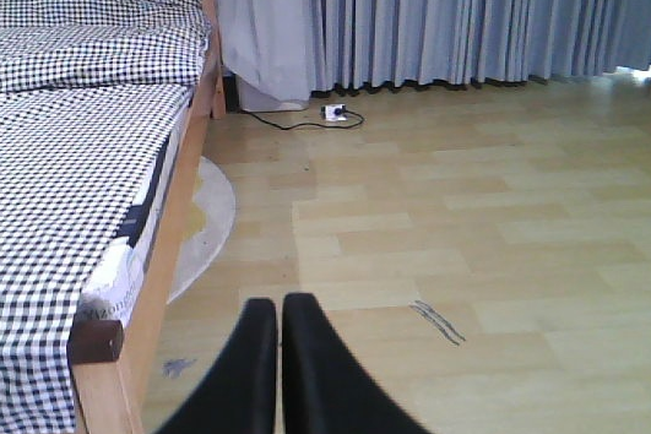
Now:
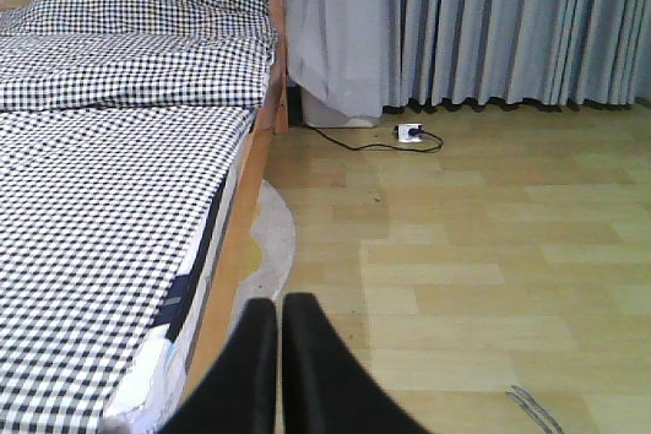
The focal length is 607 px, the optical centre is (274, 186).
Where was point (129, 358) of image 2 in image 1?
[98, 257]
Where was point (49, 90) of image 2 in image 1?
[4, 74]
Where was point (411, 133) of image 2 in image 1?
[336, 112]
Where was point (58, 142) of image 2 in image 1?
[17, 117]
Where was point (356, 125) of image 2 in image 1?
[287, 108]
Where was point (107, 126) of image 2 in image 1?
[60, 103]
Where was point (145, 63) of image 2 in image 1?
[91, 48]
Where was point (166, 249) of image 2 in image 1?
[121, 187]
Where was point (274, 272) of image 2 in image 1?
[216, 231]
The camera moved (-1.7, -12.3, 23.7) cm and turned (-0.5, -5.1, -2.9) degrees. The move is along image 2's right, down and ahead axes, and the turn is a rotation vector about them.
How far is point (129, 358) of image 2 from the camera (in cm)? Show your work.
In image 1: (98, 257)
Lens distortion: small
With the camera's turn undone = (98, 257) rotated by (0.5, 5.1, 2.9) degrees = (152, 243)
Shift in y = 243 - 358 = -115 px
Pixels from centre = 243 - 186 = 57 px
Depth = (focal length × move down - pixels from centre × move ahead) / shift = (607 × (-12.3) - 57 × 23.7) / (-115) = (-7466.1 - 1350.9) / (-115) = -8817 / (-115) = 76.7 cm
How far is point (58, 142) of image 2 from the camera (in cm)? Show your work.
In image 1: (17, 117)
Lens distortion: small
With the camera's turn undone = (17, 117) rotated by (0.5, 5.1, 2.9) degrees = (82, 103)
Shift in y = 103 - 142 = -39 px
Pixels from centre = 103 - 186 = -83 px
Depth = (focal length × move down - pixels from centre × move ahead) / shift = (607 × (-12.3) - (-83) × 23.7) / (-39) = (-7466.1 - (-1967.1)) / (-39) = -5499 / (-39) = 141.0 cm
